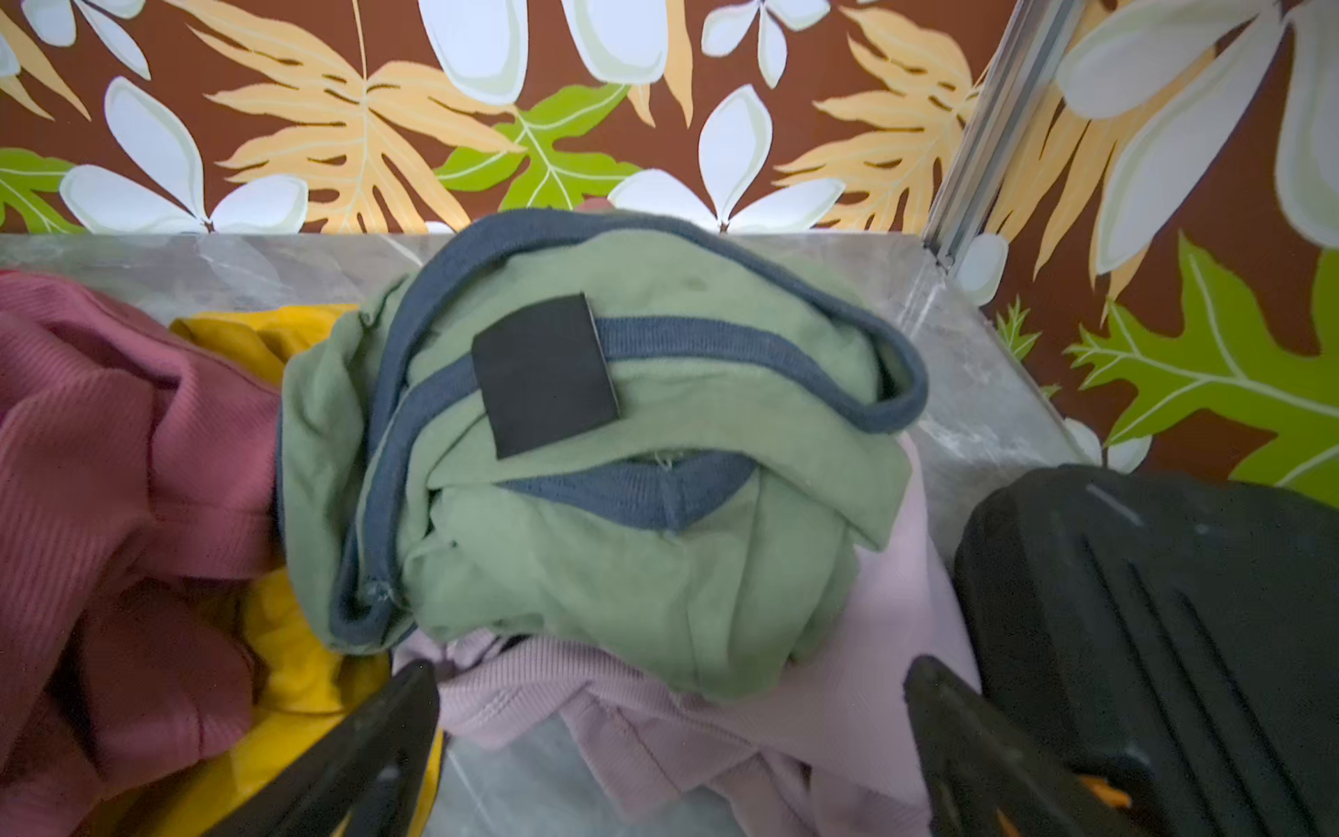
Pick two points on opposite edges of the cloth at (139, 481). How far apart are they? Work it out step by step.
Actual span: about 14.6 cm
Edge pixels: (139, 312), (139, 785)
Span in pixels = 785 - 312 = 473 px
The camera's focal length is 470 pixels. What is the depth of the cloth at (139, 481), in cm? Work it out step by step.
Distance = focal length * actual span / span in pixels = 470 * 14.6 / 473 = 14.5 cm
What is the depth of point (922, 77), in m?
0.391
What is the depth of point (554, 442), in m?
0.137
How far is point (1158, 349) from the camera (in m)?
0.292
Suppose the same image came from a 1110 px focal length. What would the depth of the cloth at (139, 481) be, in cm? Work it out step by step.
Distance = focal length * actual span / span in pixels = 1110 * 14.6 / 473 = 34.3 cm
